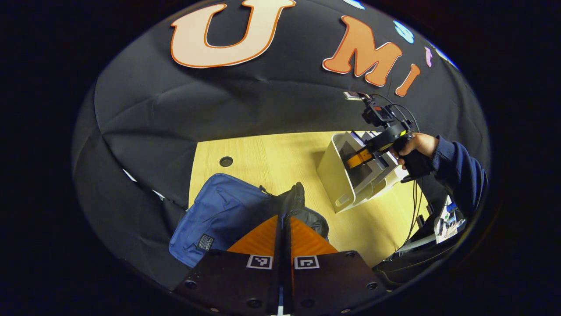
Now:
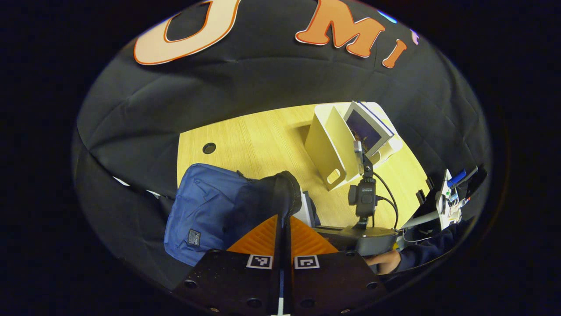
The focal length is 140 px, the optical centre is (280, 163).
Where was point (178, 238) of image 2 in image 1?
[187, 241]
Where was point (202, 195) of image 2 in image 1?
[222, 204]
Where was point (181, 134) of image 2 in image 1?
[199, 143]
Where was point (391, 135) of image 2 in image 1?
[397, 164]
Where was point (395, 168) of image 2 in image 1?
[399, 196]
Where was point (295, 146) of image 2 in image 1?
[308, 170]
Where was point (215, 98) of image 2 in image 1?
[240, 115]
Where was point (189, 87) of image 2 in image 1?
[218, 100]
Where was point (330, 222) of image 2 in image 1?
[335, 242]
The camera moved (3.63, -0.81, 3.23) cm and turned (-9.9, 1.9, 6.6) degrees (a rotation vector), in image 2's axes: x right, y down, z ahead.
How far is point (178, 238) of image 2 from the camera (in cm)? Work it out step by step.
In image 1: (187, 241)
Lens distortion: too large to triangulate
Estimated depth: about 22.4 cm
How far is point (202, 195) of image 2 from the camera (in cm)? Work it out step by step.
In image 1: (222, 204)
Lens distortion: too large to triangulate
Estimated depth: about 30.9 cm
